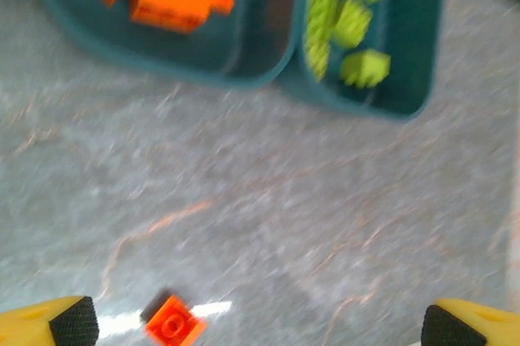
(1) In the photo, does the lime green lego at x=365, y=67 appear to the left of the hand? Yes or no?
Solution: no
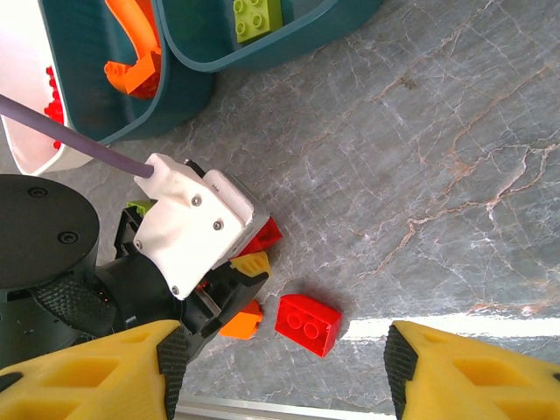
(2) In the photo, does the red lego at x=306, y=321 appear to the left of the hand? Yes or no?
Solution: no
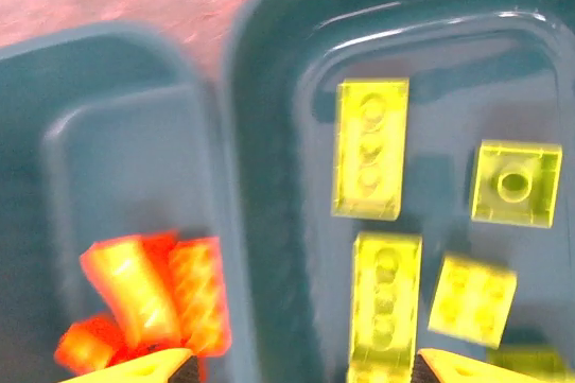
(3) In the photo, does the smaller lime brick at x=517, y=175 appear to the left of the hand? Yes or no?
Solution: no
